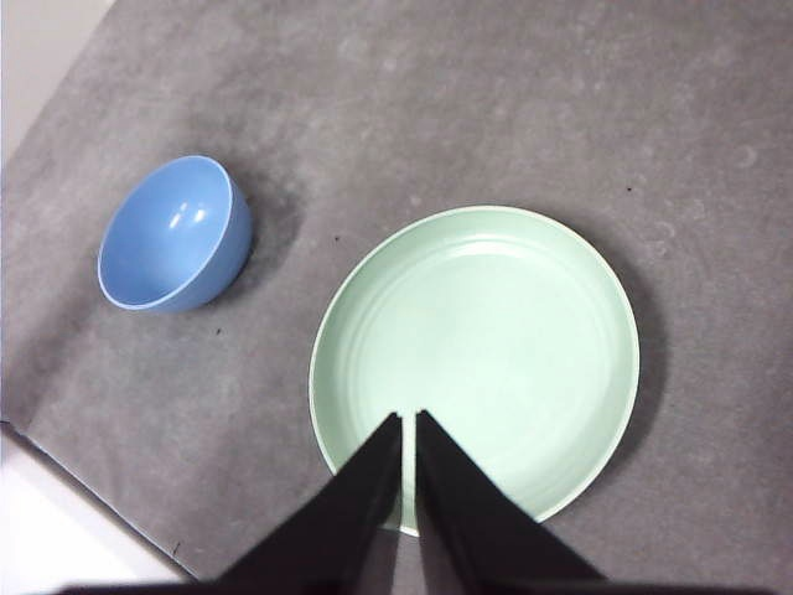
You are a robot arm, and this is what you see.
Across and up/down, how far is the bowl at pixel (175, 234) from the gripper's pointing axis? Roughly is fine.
Left 0.20 metres, down 0.06 metres.
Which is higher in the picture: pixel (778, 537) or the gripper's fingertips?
The gripper's fingertips.
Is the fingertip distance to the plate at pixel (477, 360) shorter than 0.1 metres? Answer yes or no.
No.
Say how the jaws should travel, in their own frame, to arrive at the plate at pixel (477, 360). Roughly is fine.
Right 0.04 metres, down 0.09 metres, forward 0.20 metres.
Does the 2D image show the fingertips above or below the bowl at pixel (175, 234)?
Below.
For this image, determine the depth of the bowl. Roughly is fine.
0.50 metres.
